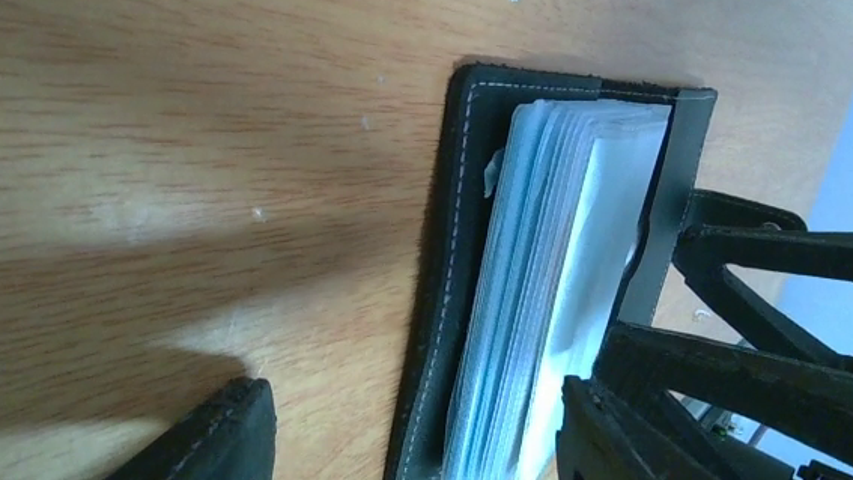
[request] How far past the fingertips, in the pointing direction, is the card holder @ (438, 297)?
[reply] 29 mm.
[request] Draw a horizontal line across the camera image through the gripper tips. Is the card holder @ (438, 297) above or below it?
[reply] Above.
